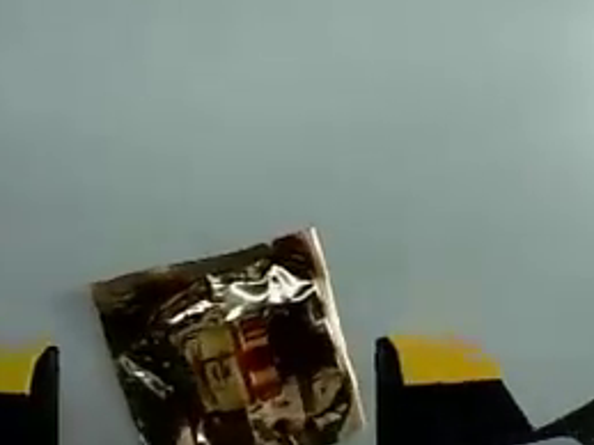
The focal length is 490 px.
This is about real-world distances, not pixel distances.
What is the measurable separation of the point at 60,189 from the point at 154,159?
1.10 inches

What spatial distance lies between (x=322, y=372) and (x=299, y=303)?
21mm

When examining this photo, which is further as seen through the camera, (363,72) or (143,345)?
(363,72)

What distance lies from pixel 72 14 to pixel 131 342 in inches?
3.91

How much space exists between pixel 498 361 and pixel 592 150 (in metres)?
0.089

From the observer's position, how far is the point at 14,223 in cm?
11.8

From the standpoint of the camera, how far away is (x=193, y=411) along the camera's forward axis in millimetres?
123

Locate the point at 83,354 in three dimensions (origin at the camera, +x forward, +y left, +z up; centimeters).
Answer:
(11.9, 5.5, -3.8)

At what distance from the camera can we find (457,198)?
149mm

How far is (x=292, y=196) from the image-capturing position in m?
0.136

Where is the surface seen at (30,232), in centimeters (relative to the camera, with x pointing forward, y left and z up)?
(11.8, 7.2, -0.5)

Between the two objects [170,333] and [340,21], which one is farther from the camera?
[340,21]

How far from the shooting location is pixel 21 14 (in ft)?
0.404

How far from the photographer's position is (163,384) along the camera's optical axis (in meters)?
0.122

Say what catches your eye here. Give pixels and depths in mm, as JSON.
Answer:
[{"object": "gold foil packet", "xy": [223, 354], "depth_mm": 126}]

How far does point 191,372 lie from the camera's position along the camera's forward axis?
0.123 metres

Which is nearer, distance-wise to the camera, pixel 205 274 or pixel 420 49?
pixel 205 274

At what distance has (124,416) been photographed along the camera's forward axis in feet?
0.391
